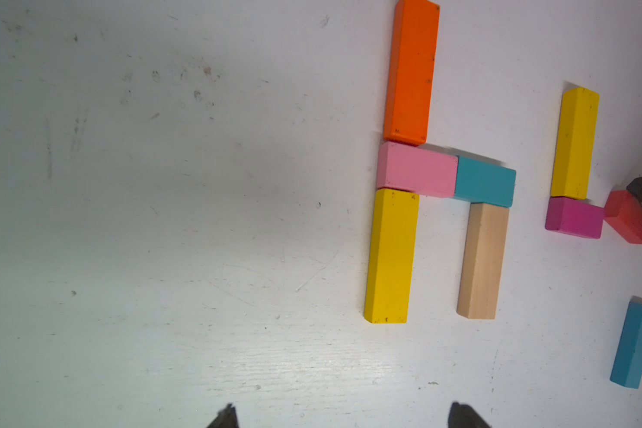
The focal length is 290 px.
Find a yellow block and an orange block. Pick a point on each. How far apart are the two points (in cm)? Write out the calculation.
Yellow block: pixel (393, 228), depth: about 20.3 cm
Orange block: pixel (413, 135), depth: about 20.2 cm
Difference in the image plane: about 6.1 cm
Depth difference = 20.3 - 20.2 = 0.1 cm
Straight-line distance = sqrt(difference in the image plane^2 + depth difference^2) = sqrt(6.1^2 + 0.1^2) = 6.1 cm
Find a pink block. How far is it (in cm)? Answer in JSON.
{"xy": [416, 170], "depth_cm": 20.3}
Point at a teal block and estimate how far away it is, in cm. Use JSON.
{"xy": [485, 182], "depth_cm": 22.6}
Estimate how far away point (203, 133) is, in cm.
17.0
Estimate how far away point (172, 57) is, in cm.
16.1
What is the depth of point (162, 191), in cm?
16.6
